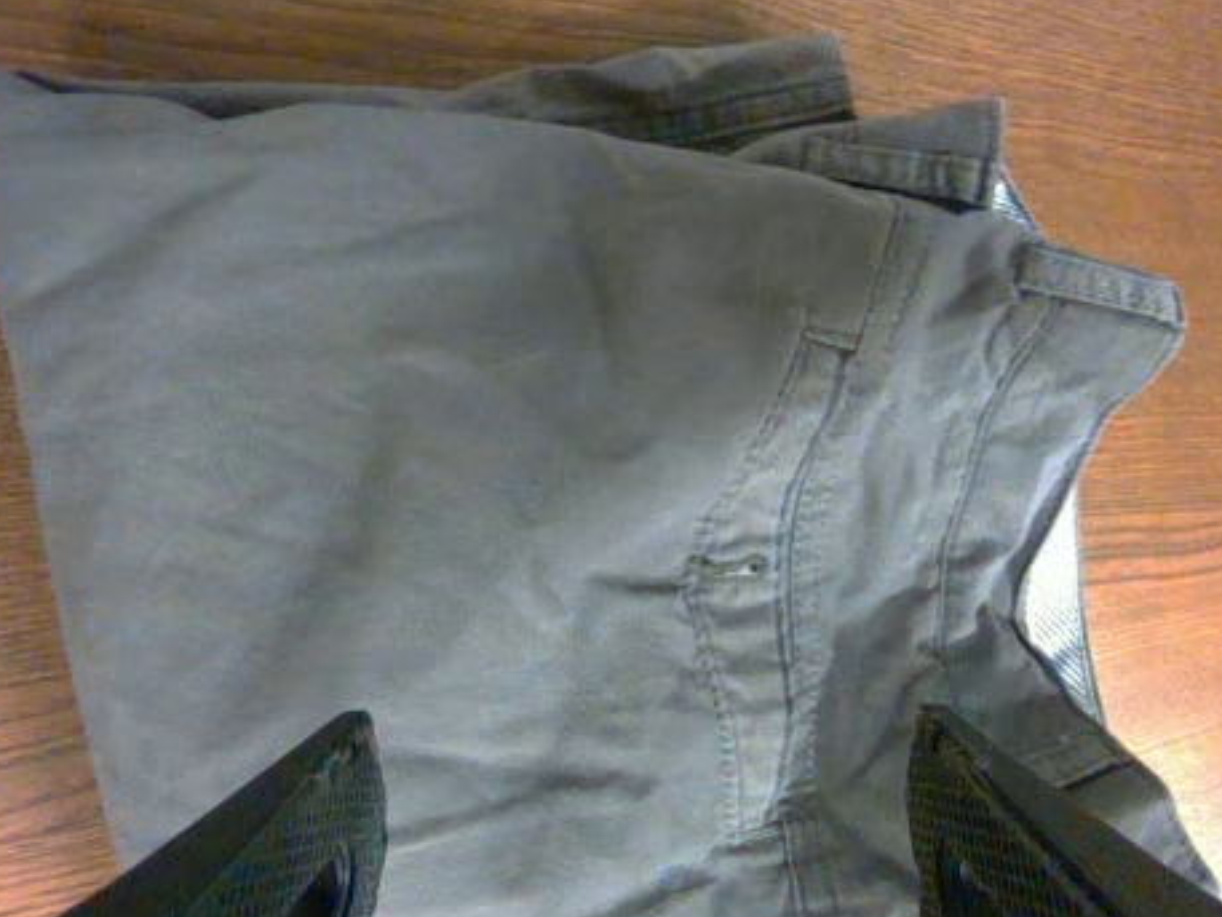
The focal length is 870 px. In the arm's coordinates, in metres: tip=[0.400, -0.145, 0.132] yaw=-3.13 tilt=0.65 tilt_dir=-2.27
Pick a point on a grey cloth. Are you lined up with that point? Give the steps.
Grey cloth: at (570, 380)
Spot straight below the gripper: (431, 604)
Error right in the image ≈ 0.032 m
Error up in the image ≈ 0.051 m
Image right, in the arm's axes = (cos(yaw), sin(yaw)) = (cos(-3.13), sin(-3.13)) = (-1.000, -0.012)
Image up, in the arm's axes = (-sin(yaw), cos(yaw)) = (0.012, -1.000)
Move = error right * image right + error up * image up = 0.032 * (-1.000, -0.012) + 0.051 * (0.012, -1.000) = (-0.031, -0.051) m
Target = tip + move = (0.400, -0.145) + (-0.031, -0.051) = (0.369, -0.196) m
Distance to move = sqrt((-0.031)^2 + (-0.051)^2) = 0.060 m
Lined up (within 0.02 m)? 0.060 >= 0.02, so no
